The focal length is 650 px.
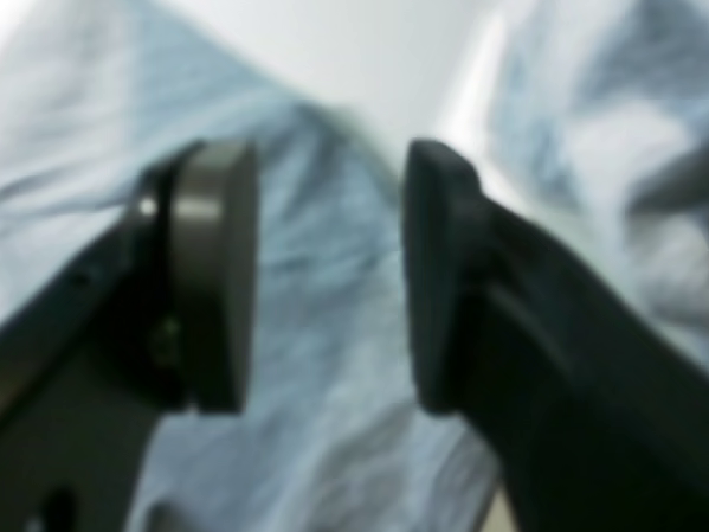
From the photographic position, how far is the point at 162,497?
0.252 m

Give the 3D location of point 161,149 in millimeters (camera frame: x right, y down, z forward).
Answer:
(-90, -54, 294)

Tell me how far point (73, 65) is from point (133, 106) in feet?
0.163

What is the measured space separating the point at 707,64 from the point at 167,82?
23.4cm

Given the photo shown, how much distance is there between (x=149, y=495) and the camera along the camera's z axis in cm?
25.4

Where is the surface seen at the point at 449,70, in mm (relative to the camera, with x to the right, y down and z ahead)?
(39, -81, 266)

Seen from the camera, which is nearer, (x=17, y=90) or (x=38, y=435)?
(x=38, y=435)

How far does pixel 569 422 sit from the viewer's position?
0.230 ft

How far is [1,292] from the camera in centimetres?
29.8

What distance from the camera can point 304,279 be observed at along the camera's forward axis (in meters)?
0.259

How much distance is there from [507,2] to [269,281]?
136 mm

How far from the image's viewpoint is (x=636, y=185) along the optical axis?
16.8 centimetres

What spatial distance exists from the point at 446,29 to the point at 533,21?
3.25 inches

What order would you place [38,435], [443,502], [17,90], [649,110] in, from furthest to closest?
[17,90] → [443,502] → [649,110] → [38,435]

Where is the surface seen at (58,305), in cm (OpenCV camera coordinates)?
(-3.6, 0.5, 7.7)

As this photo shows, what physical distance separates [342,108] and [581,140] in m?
0.123

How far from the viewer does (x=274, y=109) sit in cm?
28.4

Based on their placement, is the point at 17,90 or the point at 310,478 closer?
the point at 310,478

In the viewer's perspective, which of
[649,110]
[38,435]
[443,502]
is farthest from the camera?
[443,502]

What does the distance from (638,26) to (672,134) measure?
1.12 inches

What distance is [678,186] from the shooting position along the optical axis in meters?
0.166

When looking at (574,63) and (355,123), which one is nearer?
(574,63)

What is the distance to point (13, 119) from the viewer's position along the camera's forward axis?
0.326 m
